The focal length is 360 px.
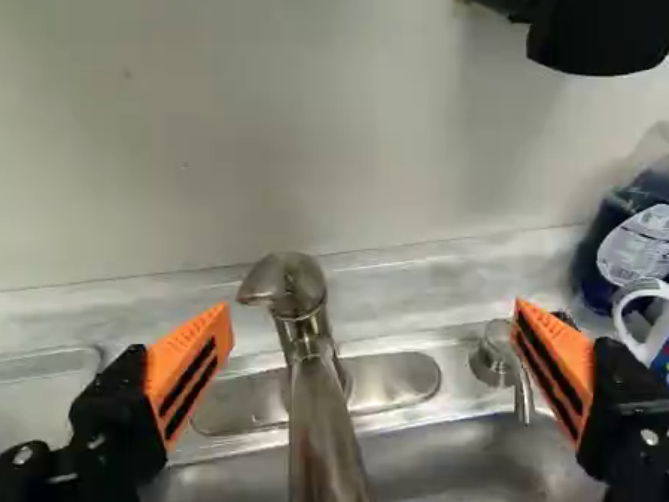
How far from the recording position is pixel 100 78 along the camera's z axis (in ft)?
0.861

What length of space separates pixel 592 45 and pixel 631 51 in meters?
0.024

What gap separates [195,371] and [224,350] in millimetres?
27

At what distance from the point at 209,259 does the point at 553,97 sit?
0.373 m

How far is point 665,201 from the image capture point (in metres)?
0.289

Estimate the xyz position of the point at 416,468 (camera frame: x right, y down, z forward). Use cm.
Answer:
(9.4, 24.5, 41.0)

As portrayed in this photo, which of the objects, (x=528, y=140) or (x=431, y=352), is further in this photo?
(x=431, y=352)

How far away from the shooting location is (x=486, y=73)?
0.273m

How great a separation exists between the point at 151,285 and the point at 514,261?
40.6 cm

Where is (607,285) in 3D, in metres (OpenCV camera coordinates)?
(0.297, 0.038, 0.363)

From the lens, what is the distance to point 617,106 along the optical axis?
29.8cm

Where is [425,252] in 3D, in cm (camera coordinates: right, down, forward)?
(10.5, 0.1, 40.1)

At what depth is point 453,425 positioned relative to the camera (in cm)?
36.8

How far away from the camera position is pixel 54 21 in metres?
0.235

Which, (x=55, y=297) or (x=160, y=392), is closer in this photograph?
(x=160, y=392)

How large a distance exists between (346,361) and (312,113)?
26.5 cm

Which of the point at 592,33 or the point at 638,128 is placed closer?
the point at 592,33

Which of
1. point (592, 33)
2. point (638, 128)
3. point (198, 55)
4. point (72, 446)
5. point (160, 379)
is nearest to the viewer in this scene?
point (72, 446)

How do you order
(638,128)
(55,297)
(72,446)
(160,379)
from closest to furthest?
(72,446)
(160,379)
(638,128)
(55,297)

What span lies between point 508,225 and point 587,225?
101mm

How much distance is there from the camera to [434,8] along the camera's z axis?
0.239m

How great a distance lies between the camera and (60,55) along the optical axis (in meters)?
0.250

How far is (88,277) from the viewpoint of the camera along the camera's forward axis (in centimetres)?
40.3
